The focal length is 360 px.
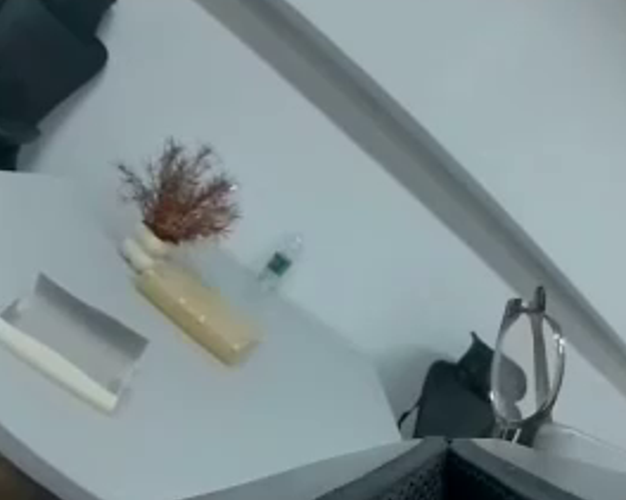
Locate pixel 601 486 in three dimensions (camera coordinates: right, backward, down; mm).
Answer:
(62, -54, 56)

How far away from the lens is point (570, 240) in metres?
1.129

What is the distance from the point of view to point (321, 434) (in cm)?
63.3

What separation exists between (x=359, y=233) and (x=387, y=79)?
0.528m

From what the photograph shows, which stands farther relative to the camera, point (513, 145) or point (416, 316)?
point (416, 316)

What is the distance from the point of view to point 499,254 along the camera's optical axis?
4.221 feet

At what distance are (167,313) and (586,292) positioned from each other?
4.721ft

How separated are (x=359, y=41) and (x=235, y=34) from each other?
17.34 inches

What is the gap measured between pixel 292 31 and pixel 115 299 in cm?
103.3

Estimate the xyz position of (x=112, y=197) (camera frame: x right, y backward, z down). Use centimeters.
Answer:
(-52.8, -95.7, -13.5)

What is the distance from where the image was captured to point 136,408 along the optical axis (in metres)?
0.426

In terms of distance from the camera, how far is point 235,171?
4.102ft

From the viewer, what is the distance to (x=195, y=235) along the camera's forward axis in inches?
29.11

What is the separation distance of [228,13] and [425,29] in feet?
2.230

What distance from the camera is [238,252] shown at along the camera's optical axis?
127.9 cm

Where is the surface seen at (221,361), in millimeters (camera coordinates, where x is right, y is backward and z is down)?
(-170, -659, 197)

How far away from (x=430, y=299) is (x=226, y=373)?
896 mm

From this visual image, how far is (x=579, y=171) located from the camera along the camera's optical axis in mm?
1096

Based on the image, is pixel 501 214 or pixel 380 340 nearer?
pixel 501 214

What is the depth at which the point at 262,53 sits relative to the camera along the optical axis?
1206mm

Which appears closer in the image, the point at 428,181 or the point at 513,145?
the point at 513,145
